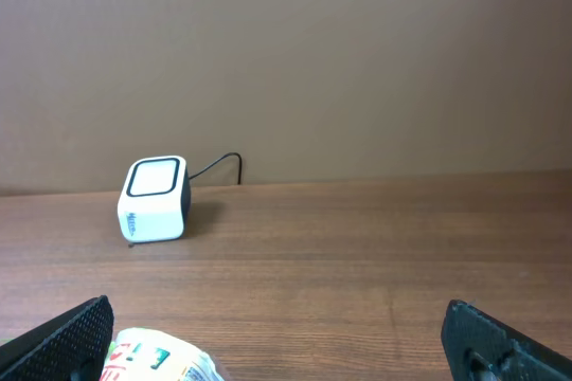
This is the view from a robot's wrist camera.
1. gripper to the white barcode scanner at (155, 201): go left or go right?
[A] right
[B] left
B
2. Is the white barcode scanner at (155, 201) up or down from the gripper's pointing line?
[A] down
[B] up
A
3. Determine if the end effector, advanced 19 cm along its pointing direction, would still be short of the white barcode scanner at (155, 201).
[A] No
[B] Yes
B
